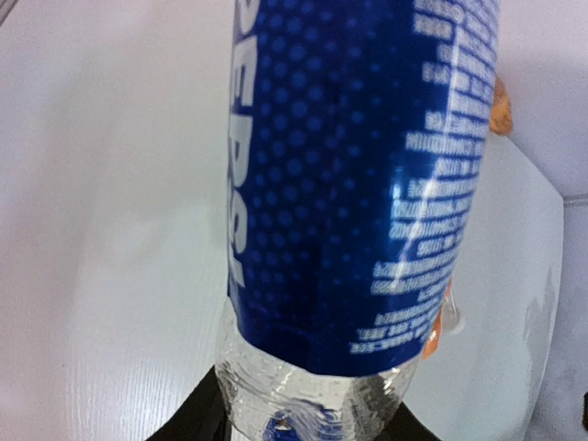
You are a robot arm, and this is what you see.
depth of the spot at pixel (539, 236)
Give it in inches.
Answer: approximately 20.4 inches
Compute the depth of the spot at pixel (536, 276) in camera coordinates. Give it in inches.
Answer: approximately 19.8 inches
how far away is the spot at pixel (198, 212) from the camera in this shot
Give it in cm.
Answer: approximately 22.9 centimetres
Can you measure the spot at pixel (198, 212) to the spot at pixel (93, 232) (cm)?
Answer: approximately 8.2 centimetres
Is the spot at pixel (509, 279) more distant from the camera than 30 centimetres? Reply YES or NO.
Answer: YES
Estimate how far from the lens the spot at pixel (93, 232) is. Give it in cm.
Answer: approximately 19.2 centimetres
